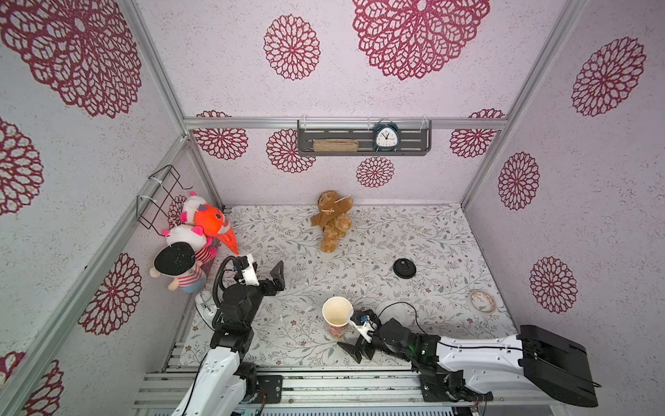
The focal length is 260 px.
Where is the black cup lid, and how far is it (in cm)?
(404, 268), 100.7 cm
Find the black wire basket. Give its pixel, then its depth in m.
(153, 208), 0.768 m
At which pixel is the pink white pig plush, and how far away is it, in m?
(186, 232), 0.858 m
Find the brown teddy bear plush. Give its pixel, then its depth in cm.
(333, 214), 109.1 cm
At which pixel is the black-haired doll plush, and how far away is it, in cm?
(179, 260), 78.4 cm
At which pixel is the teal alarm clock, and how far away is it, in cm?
(386, 137), 91.6 cm
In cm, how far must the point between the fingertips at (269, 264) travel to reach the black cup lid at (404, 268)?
52.1
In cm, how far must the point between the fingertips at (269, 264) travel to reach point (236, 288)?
19.0
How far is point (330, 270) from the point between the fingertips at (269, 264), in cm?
28.9
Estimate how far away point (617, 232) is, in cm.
61.7
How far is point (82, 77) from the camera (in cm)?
58.0
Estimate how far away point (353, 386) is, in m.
0.772
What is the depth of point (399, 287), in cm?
97.5
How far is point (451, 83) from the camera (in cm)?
86.0
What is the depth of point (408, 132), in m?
0.987
